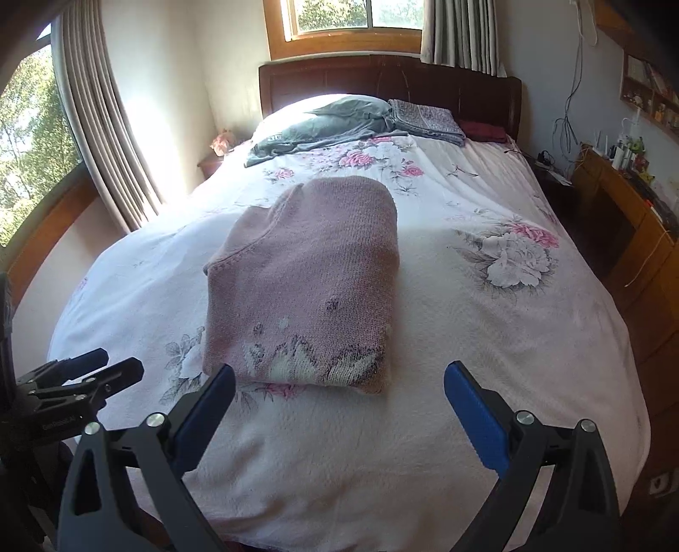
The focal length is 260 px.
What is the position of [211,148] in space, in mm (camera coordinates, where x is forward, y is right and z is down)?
(1724, -1049, -1154)

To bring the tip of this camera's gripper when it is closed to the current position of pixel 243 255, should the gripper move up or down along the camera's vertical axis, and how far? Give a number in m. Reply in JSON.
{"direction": "up", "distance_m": 0.077}

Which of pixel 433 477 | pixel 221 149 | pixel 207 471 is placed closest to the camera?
pixel 433 477

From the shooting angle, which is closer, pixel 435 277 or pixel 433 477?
pixel 433 477

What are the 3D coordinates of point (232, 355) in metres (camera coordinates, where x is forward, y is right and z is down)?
(0.259, -0.115, 0.072)

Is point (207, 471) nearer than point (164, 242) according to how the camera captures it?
Yes

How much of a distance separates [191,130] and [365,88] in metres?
1.28

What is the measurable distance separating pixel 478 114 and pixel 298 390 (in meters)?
1.86

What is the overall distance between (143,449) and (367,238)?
244 mm

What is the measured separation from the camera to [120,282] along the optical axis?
47.3 centimetres

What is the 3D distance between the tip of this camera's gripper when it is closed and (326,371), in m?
0.09

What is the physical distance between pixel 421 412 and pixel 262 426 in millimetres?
157

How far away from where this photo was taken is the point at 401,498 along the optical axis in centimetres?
17.7

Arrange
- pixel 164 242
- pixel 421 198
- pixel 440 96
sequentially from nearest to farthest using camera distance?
1. pixel 164 242
2. pixel 421 198
3. pixel 440 96

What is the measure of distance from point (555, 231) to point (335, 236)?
0.99 meters

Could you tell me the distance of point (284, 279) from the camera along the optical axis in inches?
10.68

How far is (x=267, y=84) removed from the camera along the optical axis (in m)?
1.35

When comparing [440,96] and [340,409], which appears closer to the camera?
[340,409]

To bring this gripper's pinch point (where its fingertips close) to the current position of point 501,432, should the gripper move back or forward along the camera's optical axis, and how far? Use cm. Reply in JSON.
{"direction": "back", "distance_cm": 6.7}

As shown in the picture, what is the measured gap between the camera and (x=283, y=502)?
0.661 ft

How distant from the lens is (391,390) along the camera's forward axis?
0.751 feet

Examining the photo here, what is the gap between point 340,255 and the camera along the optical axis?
0.836ft

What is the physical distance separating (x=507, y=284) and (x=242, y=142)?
2118mm

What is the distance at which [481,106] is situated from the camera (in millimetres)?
1201

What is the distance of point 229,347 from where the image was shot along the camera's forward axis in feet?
0.86

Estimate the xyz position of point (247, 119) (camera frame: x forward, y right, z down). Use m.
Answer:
(1.668, -0.730, -1.349)

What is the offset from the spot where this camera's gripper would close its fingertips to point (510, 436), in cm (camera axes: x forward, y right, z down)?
(-6.9, 5.4, 1.1)
